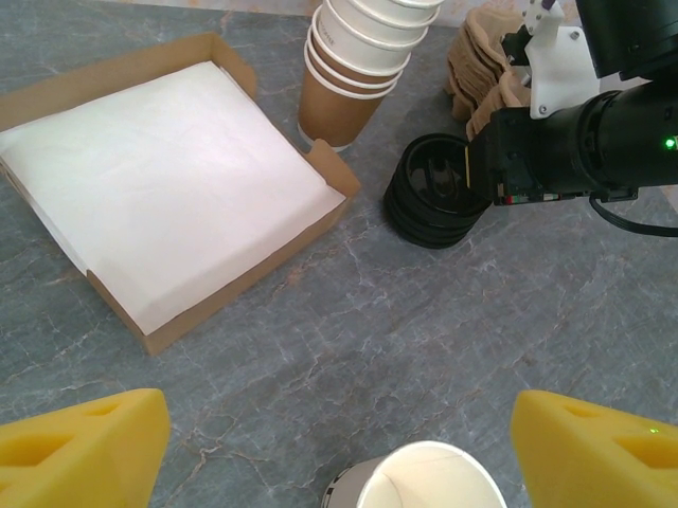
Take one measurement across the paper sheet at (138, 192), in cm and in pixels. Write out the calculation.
Physical span ≈ 20.8 cm
Edges: (62, 247), (257, 106)
Span in the image = √((257 − 62)² + (247 − 106)²) = 241 px
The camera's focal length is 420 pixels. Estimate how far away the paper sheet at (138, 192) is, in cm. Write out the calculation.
Distance from the camera = focal length × physical span ÷ span in the image = 420 × 20.8 ÷ 241 = 36.2 cm
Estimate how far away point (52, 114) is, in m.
0.33
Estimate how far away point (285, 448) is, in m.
0.30
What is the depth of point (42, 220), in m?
0.29
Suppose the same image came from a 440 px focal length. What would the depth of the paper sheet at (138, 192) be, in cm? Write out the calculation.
Distance from the camera = focal length × physical span ÷ span in the image = 440 × 20.8 ÷ 241 = 38.0 cm
